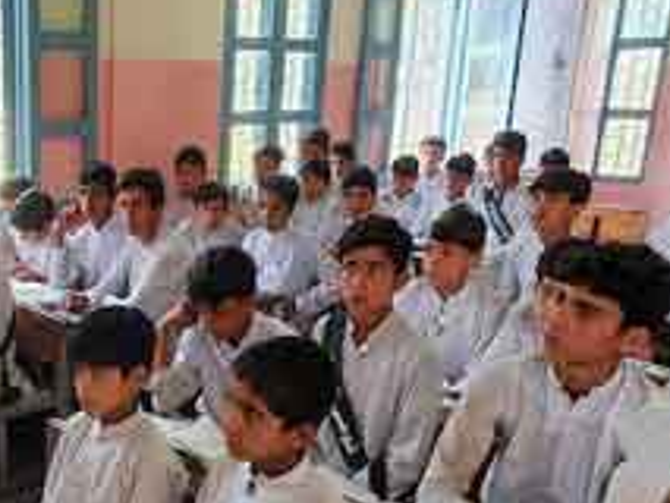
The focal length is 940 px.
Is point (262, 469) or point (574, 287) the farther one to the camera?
point (574, 287)

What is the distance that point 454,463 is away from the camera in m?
2.39

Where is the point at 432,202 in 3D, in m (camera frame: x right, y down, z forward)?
(0.62, -0.32, 7.42)

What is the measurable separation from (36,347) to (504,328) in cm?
201

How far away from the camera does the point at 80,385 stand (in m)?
1.97

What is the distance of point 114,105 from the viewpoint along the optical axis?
6268mm

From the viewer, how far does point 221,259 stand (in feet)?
9.46

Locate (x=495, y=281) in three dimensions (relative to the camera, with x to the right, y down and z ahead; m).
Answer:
(0.64, 0.15, 4.47)

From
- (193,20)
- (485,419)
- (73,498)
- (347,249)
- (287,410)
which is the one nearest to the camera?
(287,410)

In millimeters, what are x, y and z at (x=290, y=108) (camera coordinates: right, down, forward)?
(-403, -1085, 7694)

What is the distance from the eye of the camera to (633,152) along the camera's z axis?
8890 mm

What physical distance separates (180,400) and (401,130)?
231 inches

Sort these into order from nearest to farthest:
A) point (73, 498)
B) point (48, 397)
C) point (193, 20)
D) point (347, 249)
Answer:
point (73, 498)
point (347, 249)
point (48, 397)
point (193, 20)

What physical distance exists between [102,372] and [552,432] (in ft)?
3.49

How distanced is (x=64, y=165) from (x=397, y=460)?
394 cm

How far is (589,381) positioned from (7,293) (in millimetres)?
2547

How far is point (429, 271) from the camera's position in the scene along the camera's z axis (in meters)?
4.04

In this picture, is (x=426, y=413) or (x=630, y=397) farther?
(x=426, y=413)

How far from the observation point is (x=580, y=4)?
28.3ft

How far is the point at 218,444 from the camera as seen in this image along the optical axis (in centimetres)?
234

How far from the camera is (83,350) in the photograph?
1.97 meters

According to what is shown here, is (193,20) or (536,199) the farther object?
(193,20)

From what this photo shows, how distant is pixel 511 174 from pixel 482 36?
2687mm
